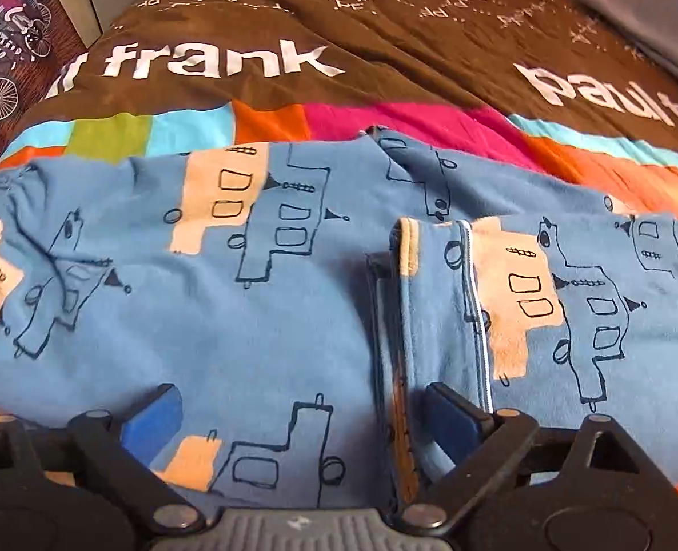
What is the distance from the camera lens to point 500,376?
16.2 centimetres

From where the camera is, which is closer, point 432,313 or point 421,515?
point 421,515

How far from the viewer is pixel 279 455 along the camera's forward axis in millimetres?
139

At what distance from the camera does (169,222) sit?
19.9 centimetres

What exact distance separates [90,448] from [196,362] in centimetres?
8.7

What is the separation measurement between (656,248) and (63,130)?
1.378 feet

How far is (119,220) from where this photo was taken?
0.189 meters

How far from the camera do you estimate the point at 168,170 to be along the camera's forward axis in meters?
0.194

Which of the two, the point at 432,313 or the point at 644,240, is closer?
the point at 432,313

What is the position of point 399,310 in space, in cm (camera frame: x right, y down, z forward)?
(2.5, 1.4, 17.2)

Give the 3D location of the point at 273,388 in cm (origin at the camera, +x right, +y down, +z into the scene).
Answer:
(-2.4, 4.2, 15.3)

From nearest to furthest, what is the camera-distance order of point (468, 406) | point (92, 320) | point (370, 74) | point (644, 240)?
point (468, 406) → point (92, 320) → point (644, 240) → point (370, 74)

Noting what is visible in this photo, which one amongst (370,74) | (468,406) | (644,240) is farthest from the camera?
(370,74)

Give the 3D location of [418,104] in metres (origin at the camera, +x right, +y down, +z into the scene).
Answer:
(0.061, -0.126, 0.293)

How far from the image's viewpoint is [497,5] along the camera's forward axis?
46.0 cm

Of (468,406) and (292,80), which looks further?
(292,80)

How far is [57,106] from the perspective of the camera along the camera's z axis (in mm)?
275

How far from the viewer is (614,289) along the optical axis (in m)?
0.191

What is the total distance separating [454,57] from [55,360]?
38.4cm

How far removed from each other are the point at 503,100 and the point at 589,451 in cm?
30.1

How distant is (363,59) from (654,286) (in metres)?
0.293

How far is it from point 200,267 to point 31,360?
0.294 feet

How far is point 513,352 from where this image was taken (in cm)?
16.7
